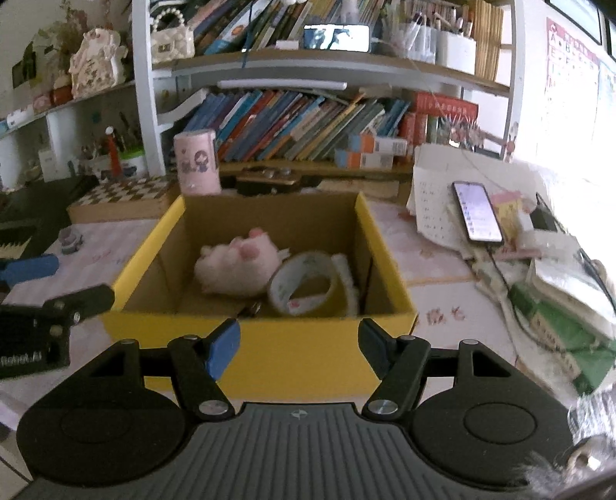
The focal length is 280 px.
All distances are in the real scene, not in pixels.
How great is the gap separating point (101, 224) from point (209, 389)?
645mm

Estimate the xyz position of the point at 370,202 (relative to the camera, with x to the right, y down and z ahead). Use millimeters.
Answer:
(157, -114, 598)

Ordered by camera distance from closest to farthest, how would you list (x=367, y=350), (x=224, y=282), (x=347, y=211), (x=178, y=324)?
(x=367, y=350), (x=178, y=324), (x=224, y=282), (x=347, y=211)

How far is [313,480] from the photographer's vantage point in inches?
1.43

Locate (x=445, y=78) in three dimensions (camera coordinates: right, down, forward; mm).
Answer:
(370, -444, 549)

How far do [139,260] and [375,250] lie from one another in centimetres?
22.9

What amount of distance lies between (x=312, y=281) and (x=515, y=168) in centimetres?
55.3

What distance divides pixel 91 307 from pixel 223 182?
1.898ft

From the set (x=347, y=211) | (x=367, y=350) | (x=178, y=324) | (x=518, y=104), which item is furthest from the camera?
(x=518, y=104)

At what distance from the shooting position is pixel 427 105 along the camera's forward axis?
64.8cm

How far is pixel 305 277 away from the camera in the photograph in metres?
0.356

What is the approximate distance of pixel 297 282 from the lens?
0.357 m

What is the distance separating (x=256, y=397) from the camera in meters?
0.242

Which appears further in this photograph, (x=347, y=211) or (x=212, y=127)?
(x=212, y=127)

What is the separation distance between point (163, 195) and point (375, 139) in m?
0.509

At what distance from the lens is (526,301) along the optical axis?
301 mm

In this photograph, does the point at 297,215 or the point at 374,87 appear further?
the point at 374,87

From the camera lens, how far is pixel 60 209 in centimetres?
52.3

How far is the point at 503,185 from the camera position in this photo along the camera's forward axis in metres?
0.481

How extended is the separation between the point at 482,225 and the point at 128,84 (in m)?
0.878

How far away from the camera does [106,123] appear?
0.797m

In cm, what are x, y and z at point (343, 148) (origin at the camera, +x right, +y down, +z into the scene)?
(12.0, -27.4, 69.6)
